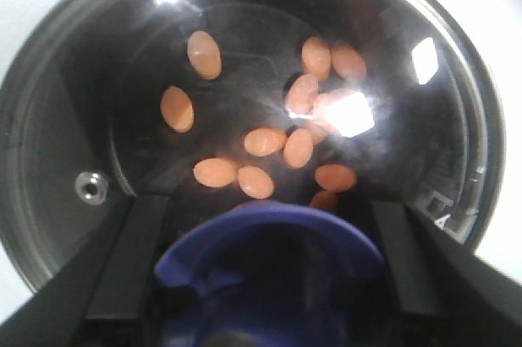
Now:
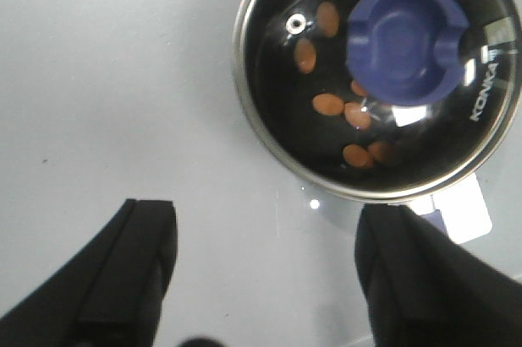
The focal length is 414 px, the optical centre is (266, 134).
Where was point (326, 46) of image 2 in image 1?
[203, 91]
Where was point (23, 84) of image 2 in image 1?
out of view
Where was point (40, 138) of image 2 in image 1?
out of view
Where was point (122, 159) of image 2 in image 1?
out of view
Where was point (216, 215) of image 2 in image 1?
hidden
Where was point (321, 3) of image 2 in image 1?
[189, 31]
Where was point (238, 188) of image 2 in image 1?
hidden
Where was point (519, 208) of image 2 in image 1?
hidden
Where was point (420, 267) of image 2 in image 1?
on the gripper
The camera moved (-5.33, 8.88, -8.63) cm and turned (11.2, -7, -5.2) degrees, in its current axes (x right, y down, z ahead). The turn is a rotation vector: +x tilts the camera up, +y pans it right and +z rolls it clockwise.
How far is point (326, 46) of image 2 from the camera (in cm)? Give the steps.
In image 1: (203, 91)
Lens distortion: small
With the camera's turn undone = (203, 91) rotated by (-11.2, 7, 5.2) degrees = (255, 169)
Disparity in y = 169 - 46 = 123 px
Pixels from centre = 169 - 134 = 35 px
Depth = (focal length * move down - pixels from centre * move ahead) / disparity = (414 * 8.88 - 35 * (-8.63)) / 123 = (3676.32 - (-302.05)) / 123 = 3978.37 / 123 = 32.3 cm
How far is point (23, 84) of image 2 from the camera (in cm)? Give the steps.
In image 1: out of view, so can't triangulate
Depth by eye ≈ 32.9 cm
